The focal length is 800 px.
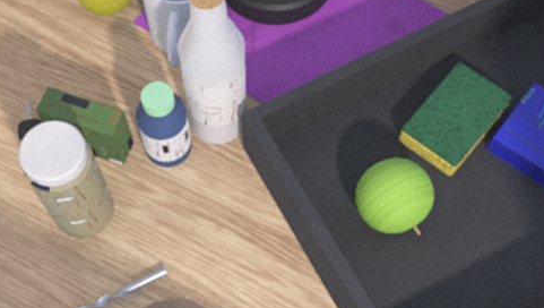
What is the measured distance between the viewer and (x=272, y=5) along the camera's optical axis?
0.862m

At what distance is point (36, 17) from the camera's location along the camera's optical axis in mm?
896

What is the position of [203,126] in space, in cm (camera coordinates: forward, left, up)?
(80.2, 7.0, 2.8)

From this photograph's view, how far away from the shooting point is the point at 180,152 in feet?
2.621

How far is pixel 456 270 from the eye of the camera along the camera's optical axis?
77.5 cm

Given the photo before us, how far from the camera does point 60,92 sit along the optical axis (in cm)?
77.4

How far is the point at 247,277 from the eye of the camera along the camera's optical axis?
770mm

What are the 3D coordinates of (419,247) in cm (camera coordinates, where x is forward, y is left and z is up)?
(78.4, -14.3, -9.1)

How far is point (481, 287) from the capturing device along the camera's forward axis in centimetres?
76.9

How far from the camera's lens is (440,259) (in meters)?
0.780

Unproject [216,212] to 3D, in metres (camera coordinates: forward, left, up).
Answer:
(0.799, 0.056, -0.059)

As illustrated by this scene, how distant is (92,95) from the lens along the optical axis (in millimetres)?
854
